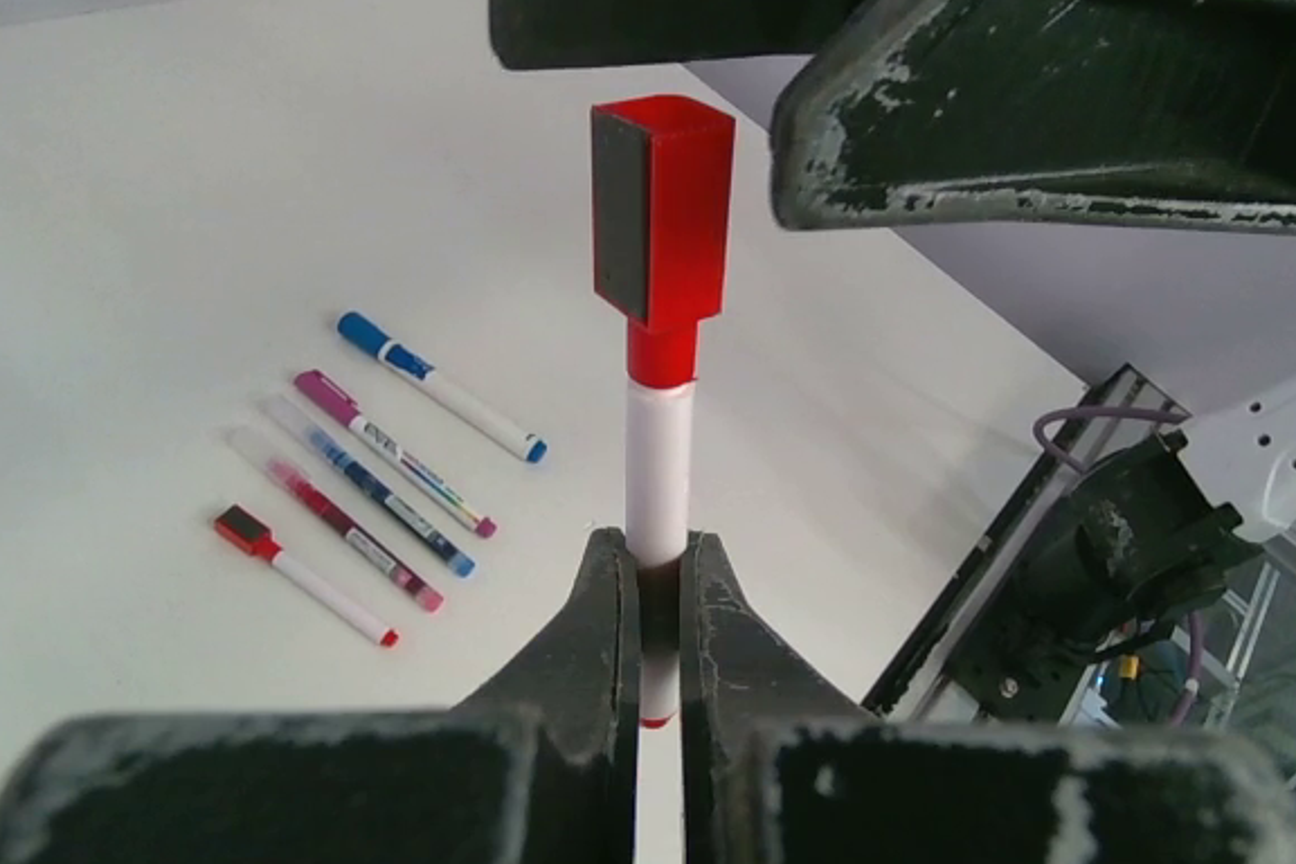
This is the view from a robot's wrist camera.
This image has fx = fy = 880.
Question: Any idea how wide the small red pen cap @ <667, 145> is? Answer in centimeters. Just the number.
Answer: 1.5

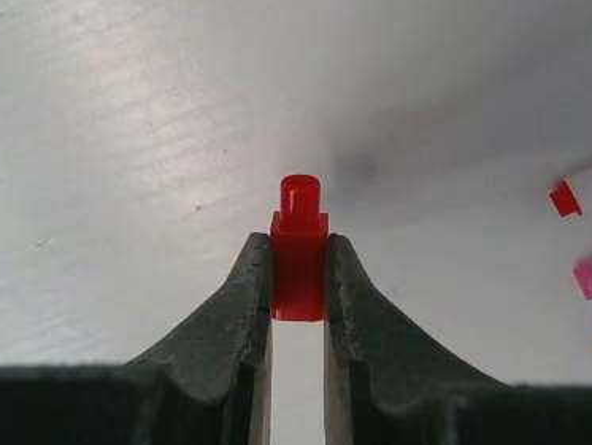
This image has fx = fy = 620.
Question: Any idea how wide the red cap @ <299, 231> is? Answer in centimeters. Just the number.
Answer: 1.1

